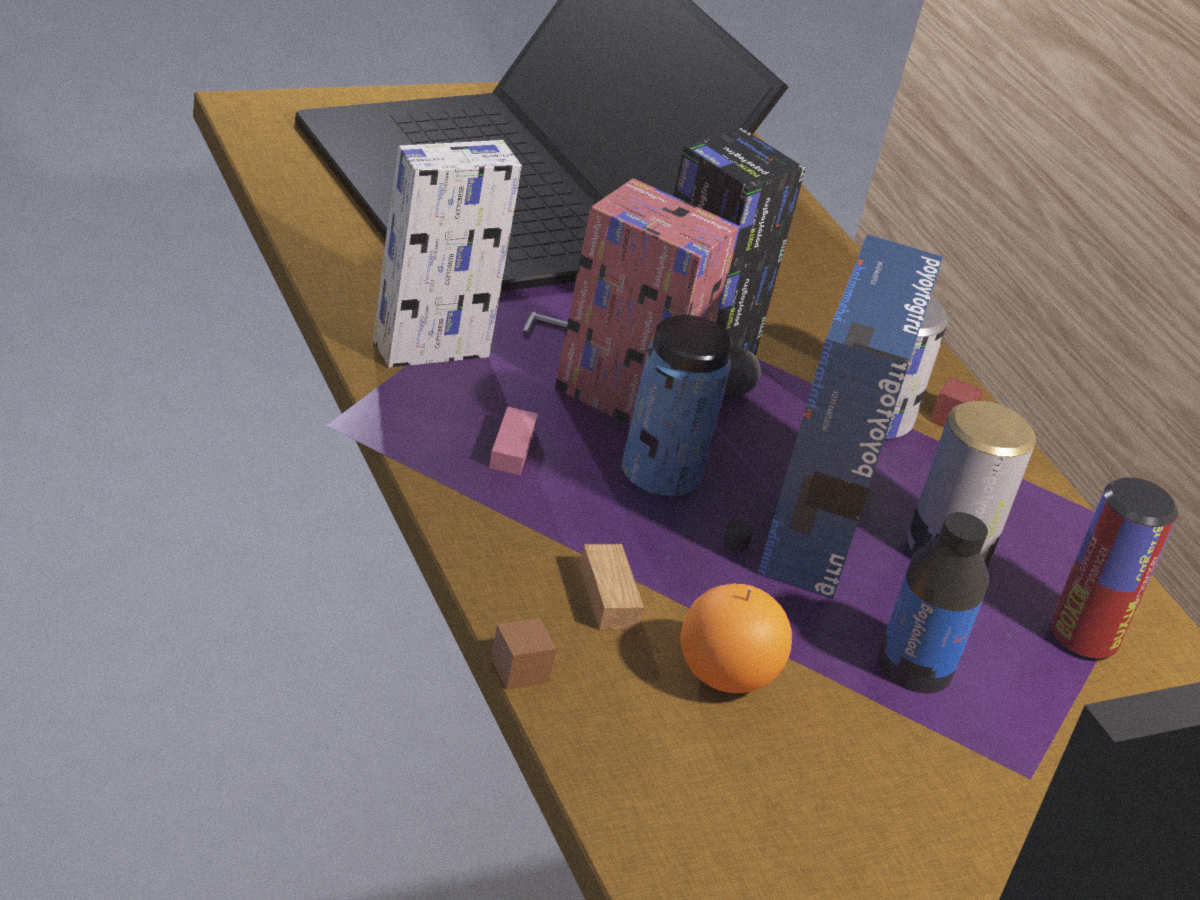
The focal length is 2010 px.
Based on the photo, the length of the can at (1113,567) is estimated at 0.14m.
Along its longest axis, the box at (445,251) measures 0.18m.
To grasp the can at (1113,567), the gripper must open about 0.05m.
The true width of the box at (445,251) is 0.09m.
